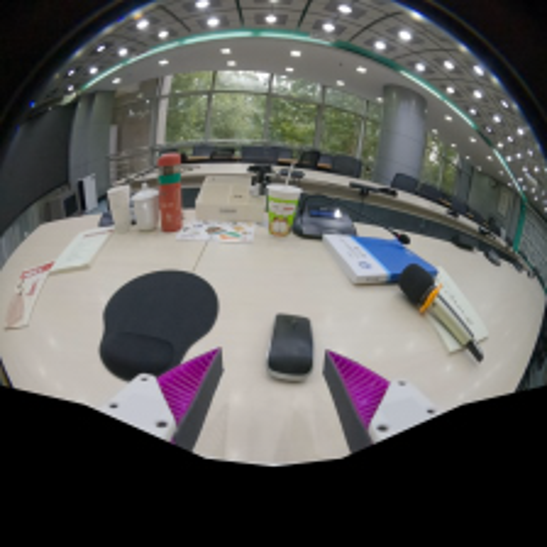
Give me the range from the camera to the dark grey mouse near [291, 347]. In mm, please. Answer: 251
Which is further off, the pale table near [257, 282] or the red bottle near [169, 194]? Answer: red bottle
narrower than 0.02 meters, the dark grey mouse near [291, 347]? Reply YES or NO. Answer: NO
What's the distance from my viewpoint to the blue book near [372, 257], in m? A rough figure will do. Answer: 0.49
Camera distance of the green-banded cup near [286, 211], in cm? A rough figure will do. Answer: 52
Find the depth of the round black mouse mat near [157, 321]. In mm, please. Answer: 285
